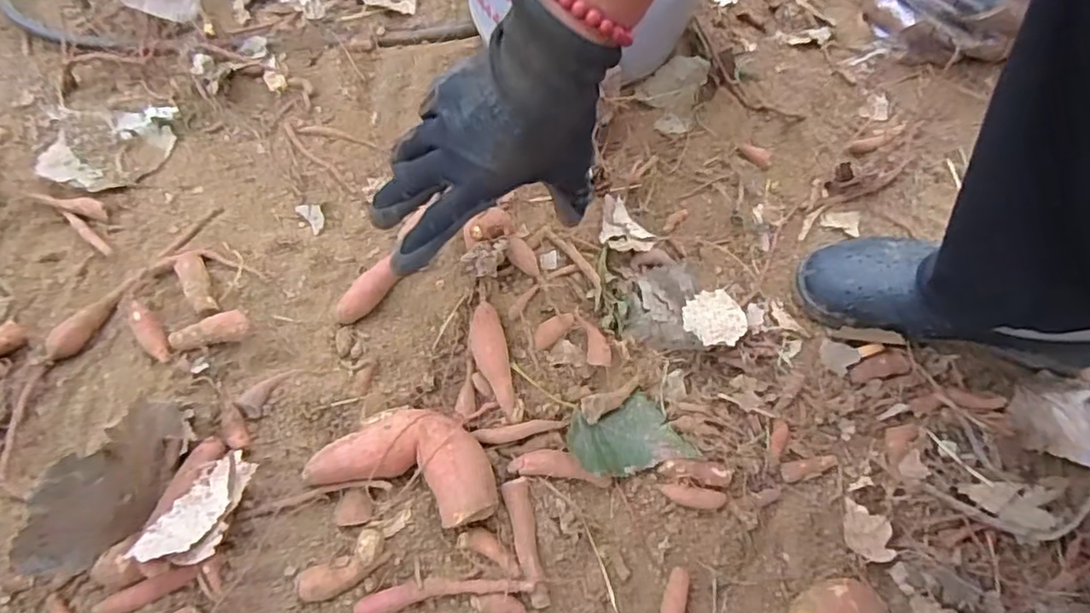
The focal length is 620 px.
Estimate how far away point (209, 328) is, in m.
0.434
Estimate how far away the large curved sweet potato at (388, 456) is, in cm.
39.1
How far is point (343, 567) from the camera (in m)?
0.360
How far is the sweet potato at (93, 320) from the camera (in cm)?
45.4
